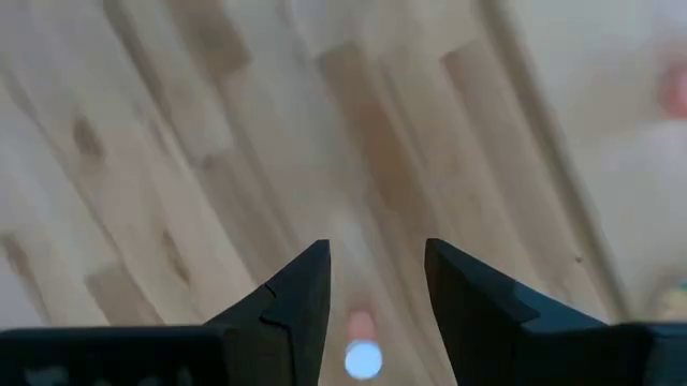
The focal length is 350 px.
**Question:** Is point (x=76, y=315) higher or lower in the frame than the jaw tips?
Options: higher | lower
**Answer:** lower

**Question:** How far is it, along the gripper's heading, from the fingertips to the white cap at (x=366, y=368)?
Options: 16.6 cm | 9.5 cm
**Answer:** 9.5 cm

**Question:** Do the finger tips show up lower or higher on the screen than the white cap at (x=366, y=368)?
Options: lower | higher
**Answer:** higher

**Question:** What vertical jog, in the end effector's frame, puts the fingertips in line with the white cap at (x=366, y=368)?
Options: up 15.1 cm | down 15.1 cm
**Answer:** down 15.1 cm

